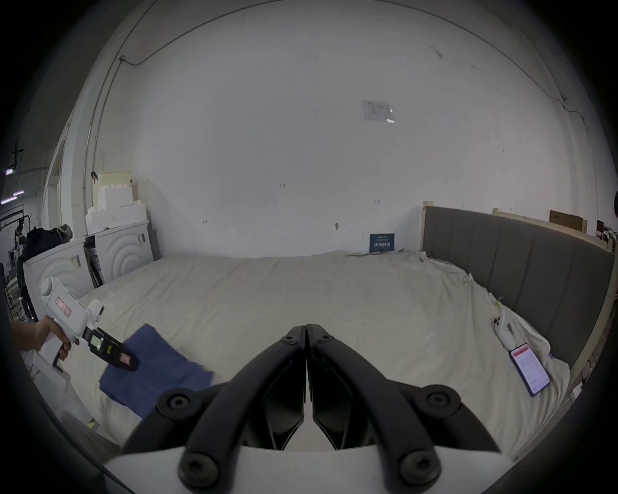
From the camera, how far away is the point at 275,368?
0.063 m

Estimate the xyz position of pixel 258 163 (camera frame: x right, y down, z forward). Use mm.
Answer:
(-340, -564, 1113)

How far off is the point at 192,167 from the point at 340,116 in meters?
1.142

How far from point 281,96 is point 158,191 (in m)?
1.288

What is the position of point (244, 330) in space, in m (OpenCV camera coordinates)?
(-0.186, 0.240, 0.471)

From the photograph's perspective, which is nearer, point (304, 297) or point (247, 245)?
point (304, 297)

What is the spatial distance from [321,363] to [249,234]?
124.6 centimetres

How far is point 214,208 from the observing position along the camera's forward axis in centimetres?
121.2

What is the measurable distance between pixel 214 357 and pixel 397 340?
1.520 ft

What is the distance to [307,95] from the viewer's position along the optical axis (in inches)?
37.88

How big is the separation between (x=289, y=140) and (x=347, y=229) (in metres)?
0.703

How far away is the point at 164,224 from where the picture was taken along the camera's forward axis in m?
1.279

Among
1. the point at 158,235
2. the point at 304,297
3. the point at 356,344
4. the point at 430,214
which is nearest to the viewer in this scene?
the point at 356,344

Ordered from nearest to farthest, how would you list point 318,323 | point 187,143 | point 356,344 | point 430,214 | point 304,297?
point 356,344 → point 318,323 → point 304,297 → point 430,214 → point 187,143

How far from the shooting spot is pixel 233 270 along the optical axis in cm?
93.9

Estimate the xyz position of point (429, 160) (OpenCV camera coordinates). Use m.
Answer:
(0.842, -0.610, 1.011)

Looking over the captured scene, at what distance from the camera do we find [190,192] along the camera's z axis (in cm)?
119.4

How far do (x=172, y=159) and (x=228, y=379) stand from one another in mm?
1634

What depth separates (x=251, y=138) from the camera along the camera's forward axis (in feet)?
3.511

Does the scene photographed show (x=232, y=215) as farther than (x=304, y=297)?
Yes

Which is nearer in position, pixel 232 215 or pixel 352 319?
pixel 352 319

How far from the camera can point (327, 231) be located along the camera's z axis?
1.193 metres

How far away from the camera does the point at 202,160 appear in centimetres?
112.6
